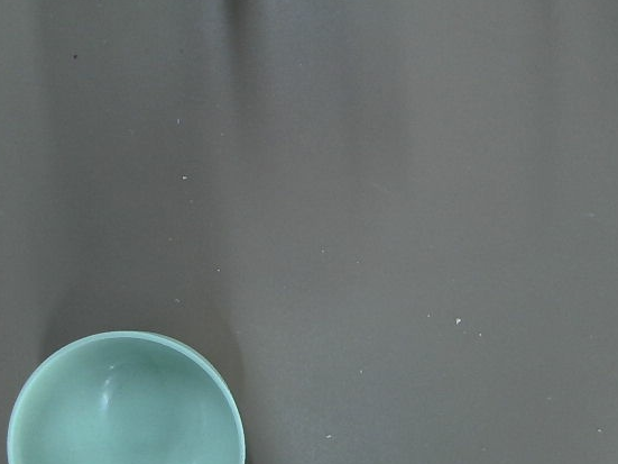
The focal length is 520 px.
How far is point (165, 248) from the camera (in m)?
0.343
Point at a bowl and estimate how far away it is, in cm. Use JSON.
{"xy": [125, 425], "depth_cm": 34.4}
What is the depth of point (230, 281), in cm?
34.4
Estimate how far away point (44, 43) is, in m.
0.336
